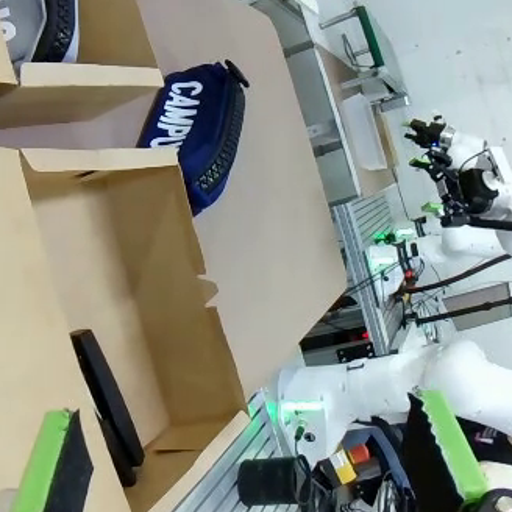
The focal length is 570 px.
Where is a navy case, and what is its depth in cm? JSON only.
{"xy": [197, 128], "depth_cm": 61.4}
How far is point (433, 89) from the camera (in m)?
2.93
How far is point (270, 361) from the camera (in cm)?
74.7
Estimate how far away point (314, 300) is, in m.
0.96
